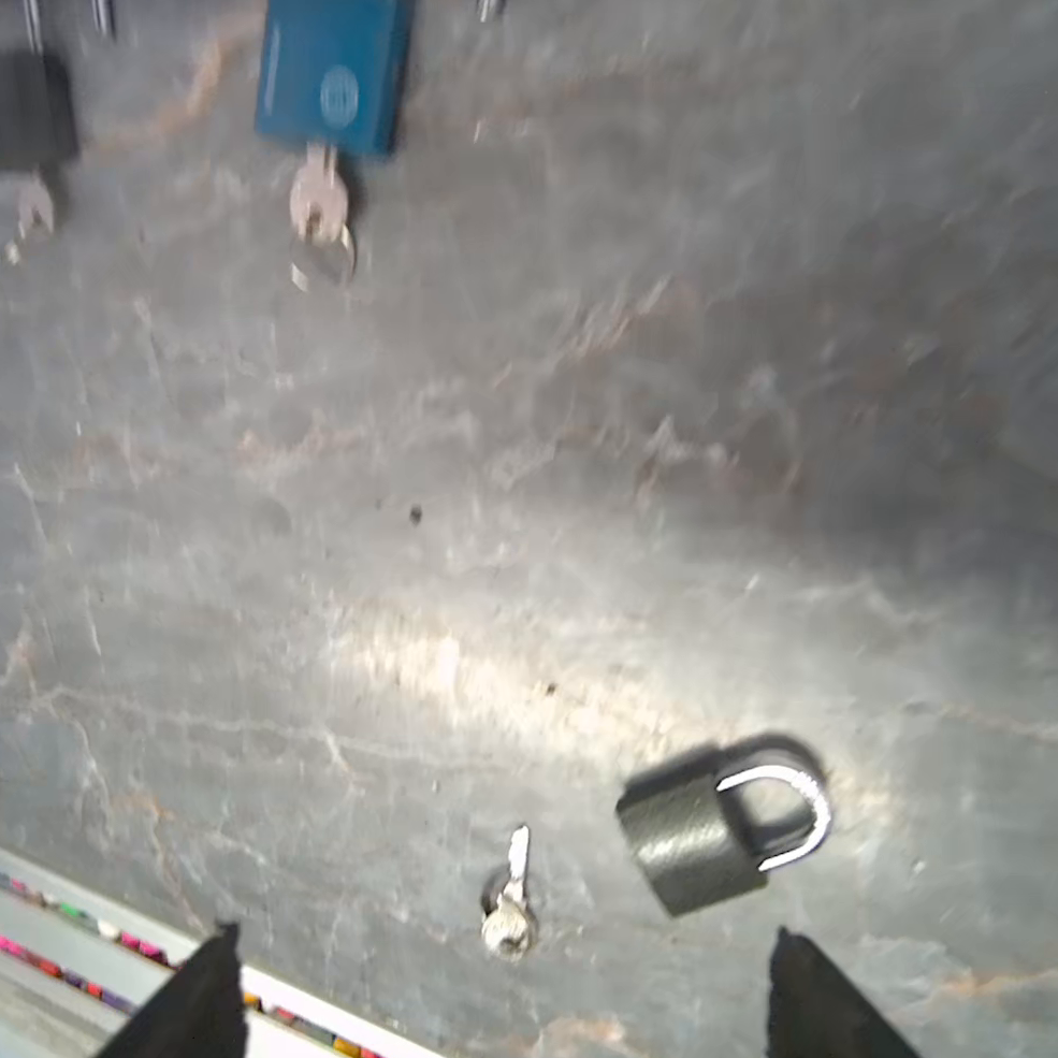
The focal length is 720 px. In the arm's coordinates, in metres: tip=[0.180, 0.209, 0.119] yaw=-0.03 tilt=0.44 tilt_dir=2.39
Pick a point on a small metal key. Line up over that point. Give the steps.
Small metal key: pixel (511, 926)
Spot straight below the gripper: (634, 689)
Gap right in the picture: about -0.035 m
Gap up in the picture: about -0.074 m
Picture right, in the arm's axes = (cos(yaw), sin(yaw)) = (cos(-0.03), sin(-0.03)) = (1.000, -0.030)
Picture up, in the arm's axes = (-sin(yaw), cos(yaw)) = (0.030, 1.000)
Move = gap right * picture right + gap up * picture up = -0.035 * (1.000, -0.030) + (-0.074) * (0.030, 1.000) = (-0.037, -0.073) m
Goal = tip + move = (0.180, 0.209) + (-0.037, -0.073) = (0.143, 0.136) m
Distance to move = sqrt((-0.037)^2 + (-0.073)^2) = 0.082 m
Lined up already (within 0.02 m)? 0.082 >= 0.02, so no
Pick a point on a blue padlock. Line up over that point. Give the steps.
Blue padlock: pixel (333, 67)
Spot straight below the gripper: (634, 689)
Gap right in the picture: about -0.076 m
Gap up in the picture: about 0.149 m
Picture right, in the arm's axes = (cos(yaw), sin(yaw)) = (cos(-0.03), sin(-0.03)) = (1.000, -0.030)
Picture up, in the arm's axes = (-sin(yaw), cos(yaw)) = (0.030, 1.000)
Move = gap right * picture right + gap up * picture up = -0.076 * (1.000, -0.030) + 0.149 * (0.030, 1.000) = (-0.072, 0.151) m
Goal = tip + move = (0.180, 0.209) + (-0.072, 0.151) = (0.108, 0.360) m
Distance to move = sqrt((-0.072)^2 + 0.151^2) = 0.167 m
Lined up already (within 0.02 m)? 0.167 >= 0.02, so no
